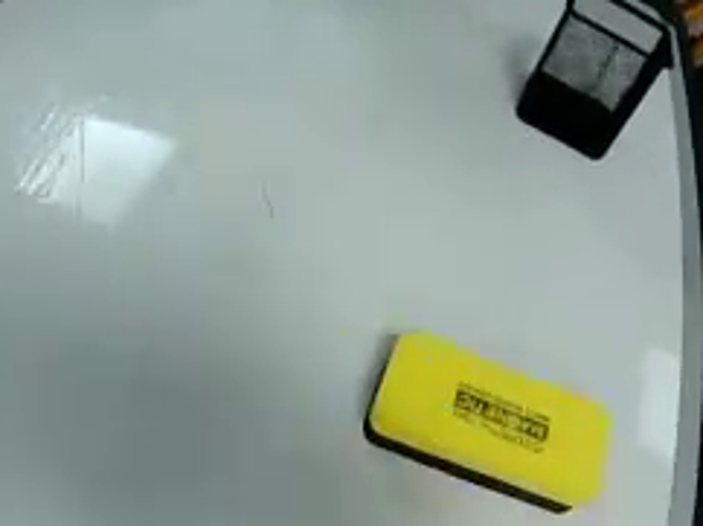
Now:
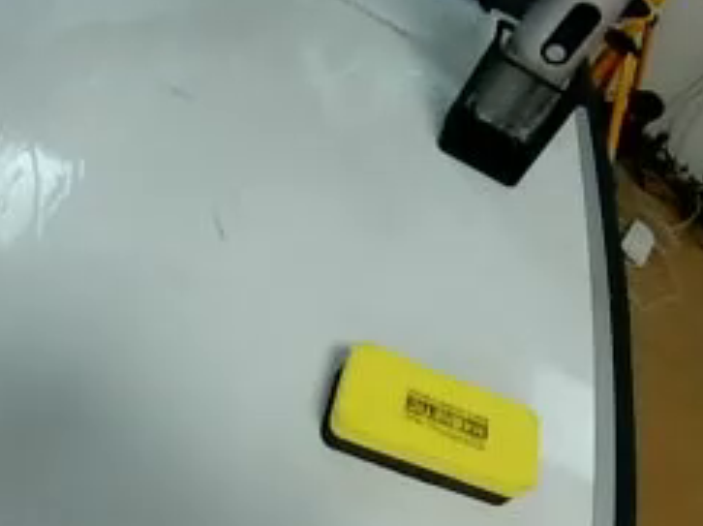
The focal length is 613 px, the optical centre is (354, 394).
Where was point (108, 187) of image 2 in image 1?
[153, 167]
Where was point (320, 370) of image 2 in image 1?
[367, 360]
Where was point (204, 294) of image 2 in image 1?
[247, 277]
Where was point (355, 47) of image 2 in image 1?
[428, 15]
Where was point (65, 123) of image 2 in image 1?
[113, 104]
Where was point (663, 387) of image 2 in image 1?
out of view
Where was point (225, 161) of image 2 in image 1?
[278, 136]
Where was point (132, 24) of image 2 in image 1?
[188, 1]
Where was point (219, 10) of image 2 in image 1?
out of view
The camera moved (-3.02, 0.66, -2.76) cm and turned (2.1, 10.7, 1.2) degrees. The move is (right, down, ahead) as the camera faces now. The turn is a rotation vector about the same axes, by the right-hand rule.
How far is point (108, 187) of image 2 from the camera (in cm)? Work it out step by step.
Match in image 1: (153, 167)
Lens distortion: too large to triangulate
Estimated depth: about 31.9 cm
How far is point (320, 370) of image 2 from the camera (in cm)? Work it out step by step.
Match in image 1: (367, 360)
Lens distortion: small
Without the rotation = (367, 360) rotated by (-2.1, -10.7, -1.2) degrees = (251, 383)
Disparity in x = 251 - 320 = -69 px
Pixels from centre = 251 - 354 = -103 px
Depth = (focal length * move right - pixels from centre * move ahead) / disparity = (613 * (-3.02) - (-103) * (-2.76)) / (-69) = (-1851.26 - 284.28) / (-69) = -2135.54 / (-69) = 30.9 cm
